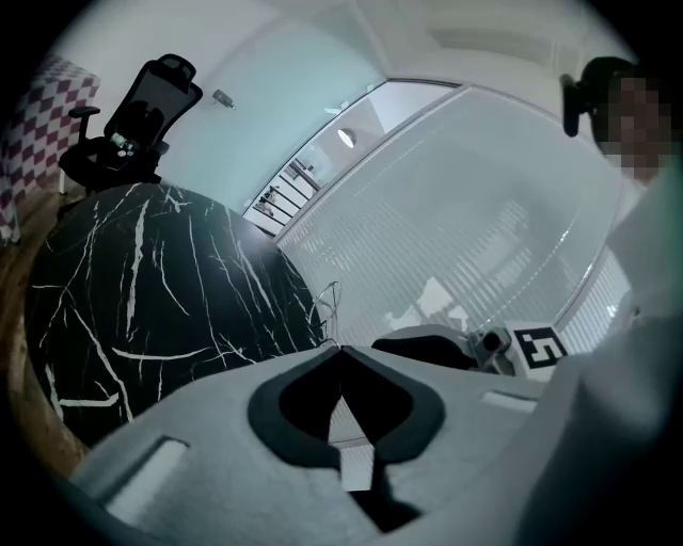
From the look of it, the spot at pixel 474,181 is 49.2 cm from the camera.
Measured from the camera, the spot at pixel 485,245 is 43.8 cm away.
The spot at pixel 290,153 appears at a camera distance of 141.8 cm.
